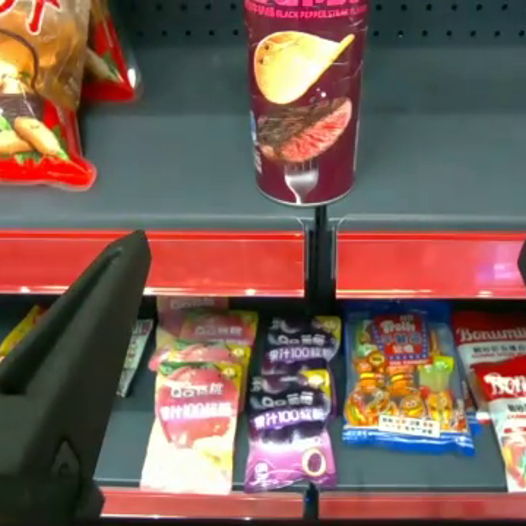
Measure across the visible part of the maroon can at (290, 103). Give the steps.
Physical size ≈ 6.0 cm
Edge pixels: (250, 103), (358, 103)
Size in pixels = 358 - 250 = 108 px
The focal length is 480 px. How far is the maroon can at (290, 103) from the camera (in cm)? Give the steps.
Depth = focal length × physical size / size in pixels = 480 × 6.0 / 108 = 26.7 cm
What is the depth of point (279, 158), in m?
0.282
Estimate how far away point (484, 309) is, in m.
0.758
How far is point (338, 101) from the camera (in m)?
0.258
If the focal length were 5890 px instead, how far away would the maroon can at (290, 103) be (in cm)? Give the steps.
Depth = focal length × physical size / size in pixels = 5890 × 6.0 / 108 = 327.2 cm
